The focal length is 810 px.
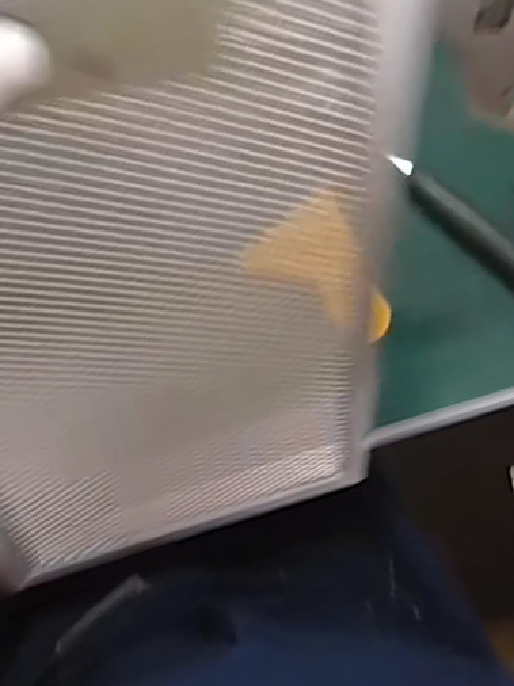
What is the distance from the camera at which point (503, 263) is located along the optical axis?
1.701 ft

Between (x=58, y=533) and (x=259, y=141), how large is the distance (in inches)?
10.20

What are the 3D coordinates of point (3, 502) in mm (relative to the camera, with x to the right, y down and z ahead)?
(-130, 81, 412)

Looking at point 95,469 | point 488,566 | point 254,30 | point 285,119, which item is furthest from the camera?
point 488,566

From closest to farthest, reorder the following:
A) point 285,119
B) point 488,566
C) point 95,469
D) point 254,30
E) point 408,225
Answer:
point 254,30 < point 285,119 < point 95,469 < point 408,225 < point 488,566

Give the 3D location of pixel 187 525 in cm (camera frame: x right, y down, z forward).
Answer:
(-4.1, 10.6, 47.5)

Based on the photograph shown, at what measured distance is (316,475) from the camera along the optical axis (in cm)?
47.4

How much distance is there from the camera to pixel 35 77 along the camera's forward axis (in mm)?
233

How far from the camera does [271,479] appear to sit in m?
0.472

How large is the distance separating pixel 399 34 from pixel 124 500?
29.3cm

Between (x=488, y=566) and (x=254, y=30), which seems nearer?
(x=254, y=30)

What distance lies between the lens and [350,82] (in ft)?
0.909

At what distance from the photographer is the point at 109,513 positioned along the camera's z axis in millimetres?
455

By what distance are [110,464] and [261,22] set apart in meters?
0.259

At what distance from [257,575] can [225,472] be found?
70mm

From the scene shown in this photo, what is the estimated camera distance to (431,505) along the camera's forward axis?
2.979 feet

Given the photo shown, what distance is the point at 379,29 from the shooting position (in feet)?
0.861

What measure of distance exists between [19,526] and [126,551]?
0.071 metres

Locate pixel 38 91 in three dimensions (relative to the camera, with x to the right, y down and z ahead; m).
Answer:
(-0.065, -0.075, 0.238)

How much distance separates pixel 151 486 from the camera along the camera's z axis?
452 millimetres

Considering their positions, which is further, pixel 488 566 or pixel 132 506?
pixel 488 566

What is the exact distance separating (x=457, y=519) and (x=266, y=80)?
2.377 ft

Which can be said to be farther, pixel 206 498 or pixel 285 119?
pixel 206 498
